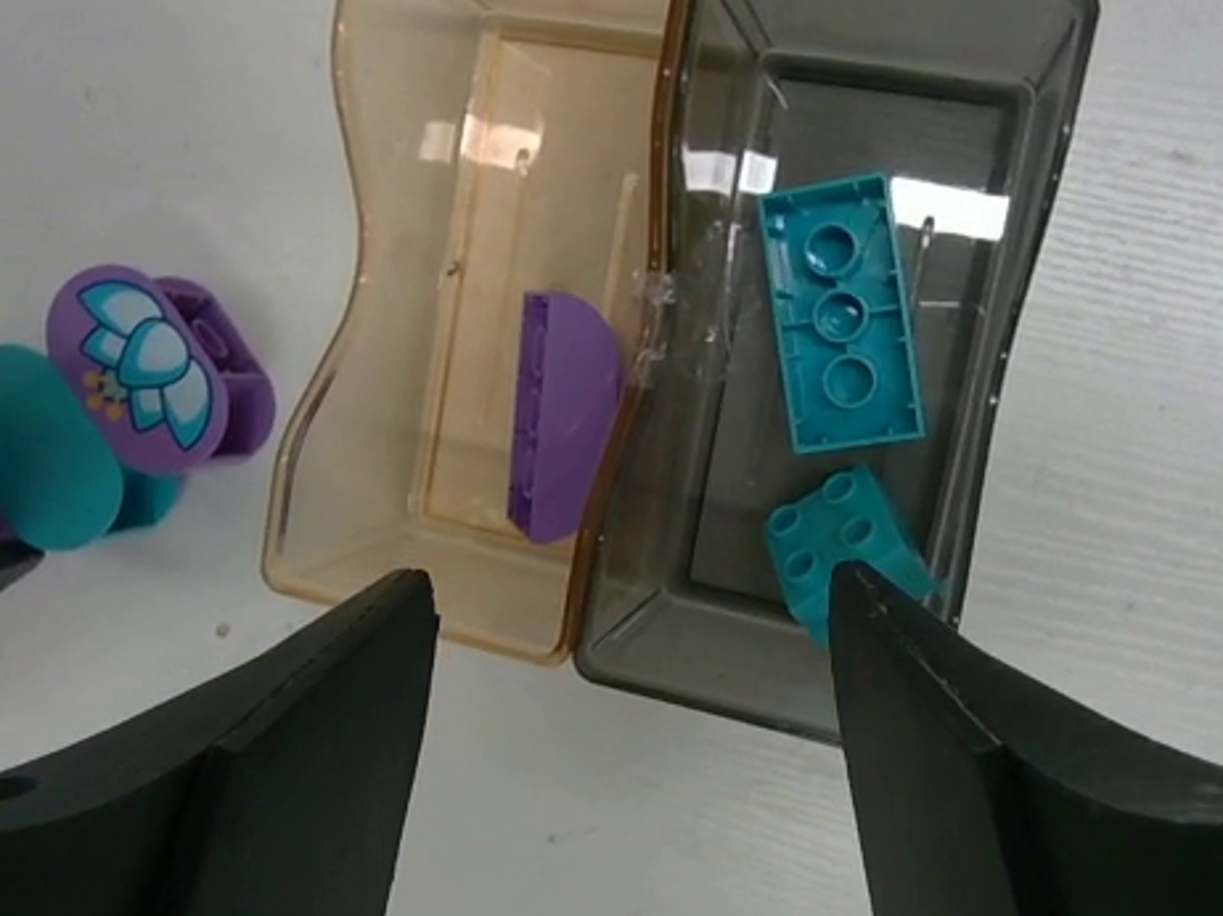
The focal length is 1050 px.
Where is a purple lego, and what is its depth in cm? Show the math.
Location: (559, 414)
Edge pixels: (557, 540), (576, 294)
Apparent size = sqrt((576 - 557)^2 + (540 - 294)^2) = 247 px
Actual size: about 6.1 cm
Distance = focal length * actual size / apparent size = 1050 * 6.1 / 247 = 25.9 cm
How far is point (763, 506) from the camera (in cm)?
28.5
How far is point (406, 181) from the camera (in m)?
0.27
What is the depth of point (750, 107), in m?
0.27
